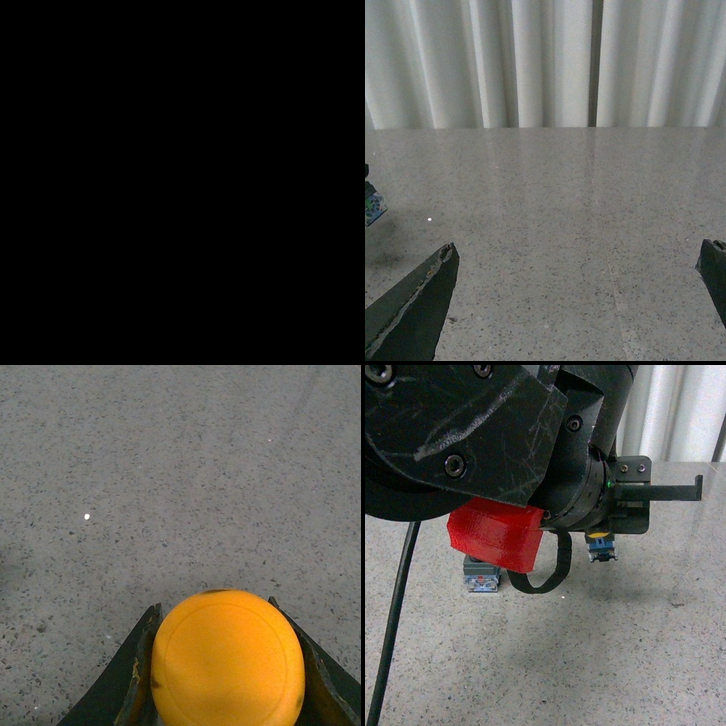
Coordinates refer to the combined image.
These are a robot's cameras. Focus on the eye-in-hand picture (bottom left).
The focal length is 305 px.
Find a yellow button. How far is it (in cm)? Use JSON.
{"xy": [227, 661], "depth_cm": 7.1}
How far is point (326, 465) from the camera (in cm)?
26.6
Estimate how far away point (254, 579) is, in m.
0.199
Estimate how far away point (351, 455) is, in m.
0.278
